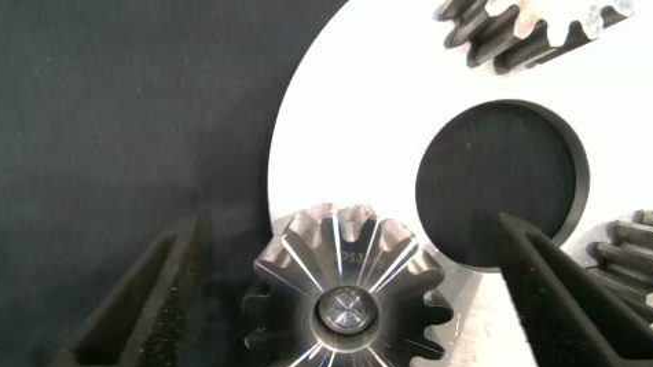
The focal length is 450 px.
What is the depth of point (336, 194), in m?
0.130
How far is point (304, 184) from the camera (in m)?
0.129
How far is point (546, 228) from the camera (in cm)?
13.5
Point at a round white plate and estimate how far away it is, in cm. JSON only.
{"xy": [631, 96], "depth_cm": 12.3}
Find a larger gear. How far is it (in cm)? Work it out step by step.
Position in the image: (349, 308)
Edges: (266, 247), (409, 361)
Size in pixels = sqrt((409 - 266)^2 + (361 - 247)^2) = 183 px
Real size: about 4.5 cm
Distance from the camera = focal length * real size / size in pixels = 450 * 4.5 / 183 = 11.1 cm
